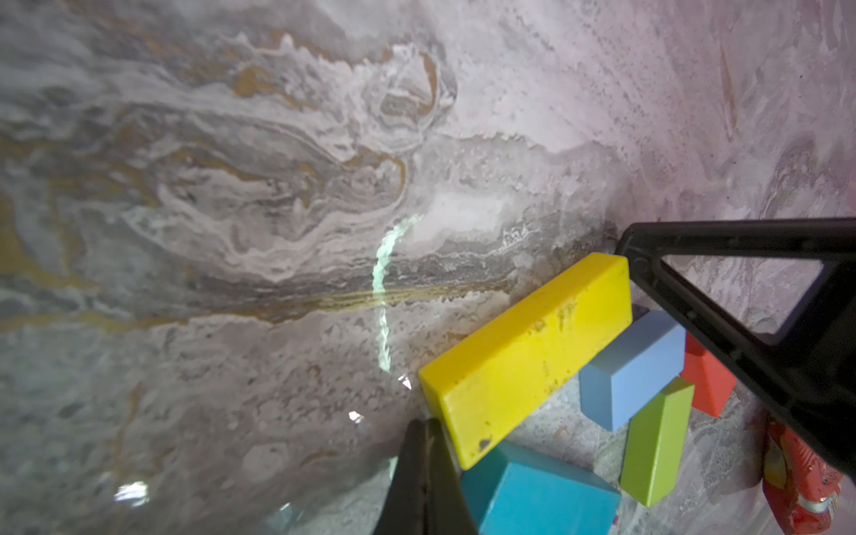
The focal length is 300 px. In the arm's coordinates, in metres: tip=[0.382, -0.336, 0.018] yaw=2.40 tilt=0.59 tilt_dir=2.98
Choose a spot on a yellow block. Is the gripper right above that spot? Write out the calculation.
Yellow block: pixel (528, 351)
Where the gripper would land: (420, 427)
Error right in the picture ~ 0.031 m
Error up in the picture ~ 0.023 m
Picture right, in the arm's axes = (cos(yaw), sin(yaw)) = (cos(2.40), sin(2.40)) = (-0.737, 0.675)
Picture up, in the arm's axes = (-sin(yaw), cos(yaw)) = (-0.675, -0.737)
Move = error right * picture right + error up * picture up = 0.031 * (-0.737, 0.675) + 0.023 * (-0.675, -0.737) = (-0.038, 0.004) m
Goal = tip + move = (0.382, -0.336) + (-0.038, 0.004) = (0.344, -0.332) m
Distance to move = sqrt((-0.038)**2 + 0.004**2) = 0.038 m
Lined up (within 0.02 m)? 0.038 >= 0.02, so no
